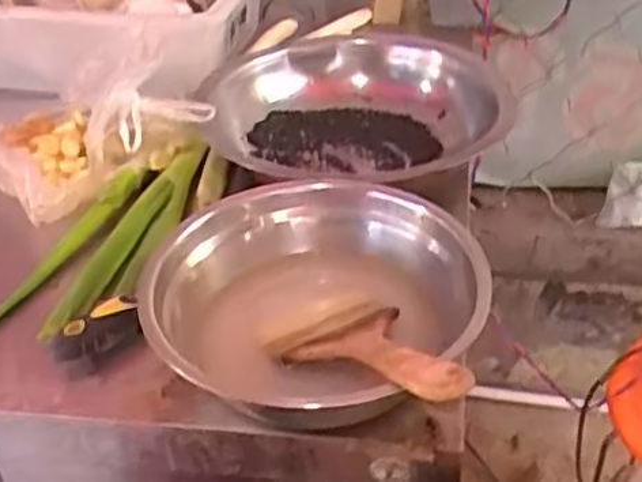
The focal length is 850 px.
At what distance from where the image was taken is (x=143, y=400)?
0.595 m

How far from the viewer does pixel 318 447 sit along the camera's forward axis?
557 millimetres

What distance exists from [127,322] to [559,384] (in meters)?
1.133

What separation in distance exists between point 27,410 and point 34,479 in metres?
0.076

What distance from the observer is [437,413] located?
560mm

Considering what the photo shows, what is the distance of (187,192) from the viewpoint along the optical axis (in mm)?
781

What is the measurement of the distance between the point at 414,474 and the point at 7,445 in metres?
0.287

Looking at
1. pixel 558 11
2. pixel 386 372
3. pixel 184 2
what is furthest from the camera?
pixel 558 11

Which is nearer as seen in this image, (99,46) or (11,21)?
(99,46)

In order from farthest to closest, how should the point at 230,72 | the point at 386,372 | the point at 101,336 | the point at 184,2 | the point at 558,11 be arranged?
the point at 558,11
the point at 184,2
the point at 230,72
the point at 101,336
the point at 386,372

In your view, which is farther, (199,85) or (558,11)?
(558,11)

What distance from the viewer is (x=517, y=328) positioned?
150.1 cm

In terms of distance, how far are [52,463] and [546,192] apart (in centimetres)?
94.4

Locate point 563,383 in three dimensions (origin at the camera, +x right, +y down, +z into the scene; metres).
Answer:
(0.452, 0.265, 1.570)

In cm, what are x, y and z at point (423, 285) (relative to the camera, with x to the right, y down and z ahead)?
(7.4, 3.2, 60.8)

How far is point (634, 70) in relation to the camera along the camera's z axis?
3.857ft

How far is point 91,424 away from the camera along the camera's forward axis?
0.571 m

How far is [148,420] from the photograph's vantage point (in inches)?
22.78

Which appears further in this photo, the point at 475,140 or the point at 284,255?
the point at 475,140

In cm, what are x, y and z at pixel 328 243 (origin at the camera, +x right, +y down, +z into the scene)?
(0.6, 0.2, 66.3)

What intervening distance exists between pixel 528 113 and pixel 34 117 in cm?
73.4

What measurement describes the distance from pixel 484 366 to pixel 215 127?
967mm

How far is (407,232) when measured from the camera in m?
0.603
